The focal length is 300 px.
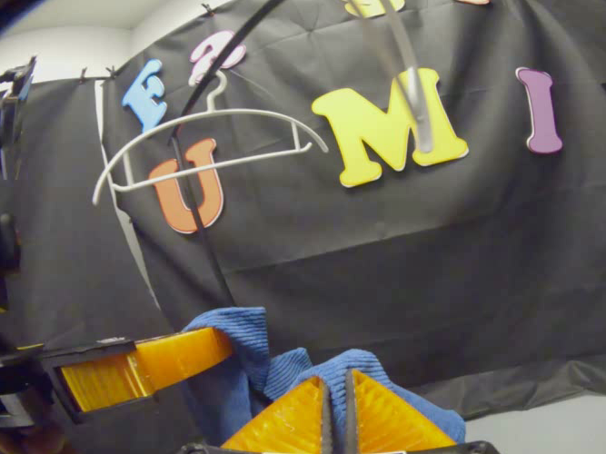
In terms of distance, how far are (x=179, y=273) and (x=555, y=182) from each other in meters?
1.172

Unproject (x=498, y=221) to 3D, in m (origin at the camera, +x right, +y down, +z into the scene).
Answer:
(0.493, -0.031, 0.621)

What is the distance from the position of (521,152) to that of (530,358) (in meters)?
0.741

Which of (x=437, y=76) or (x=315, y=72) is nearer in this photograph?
(x=437, y=76)

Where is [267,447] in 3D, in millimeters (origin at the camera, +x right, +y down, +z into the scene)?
(-14, 76, 65)

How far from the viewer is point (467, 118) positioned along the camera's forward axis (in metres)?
0.600

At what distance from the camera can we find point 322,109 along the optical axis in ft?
2.312

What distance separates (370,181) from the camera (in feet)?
2.297

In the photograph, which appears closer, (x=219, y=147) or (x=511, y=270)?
(x=511, y=270)

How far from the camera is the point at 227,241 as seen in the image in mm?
847

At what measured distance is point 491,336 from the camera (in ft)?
2.219

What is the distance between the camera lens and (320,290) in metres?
0.782

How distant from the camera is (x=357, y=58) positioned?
65.9 cm

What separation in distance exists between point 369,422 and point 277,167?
74.7 centimetres

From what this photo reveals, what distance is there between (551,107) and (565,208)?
329mm

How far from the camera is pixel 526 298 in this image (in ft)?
2.048

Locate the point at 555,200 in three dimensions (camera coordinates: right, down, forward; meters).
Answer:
(0.663, -0.108, 0.557)

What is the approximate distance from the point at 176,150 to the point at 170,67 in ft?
1.623

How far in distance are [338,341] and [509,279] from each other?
540 millimetres

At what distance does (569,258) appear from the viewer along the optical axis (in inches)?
22.08
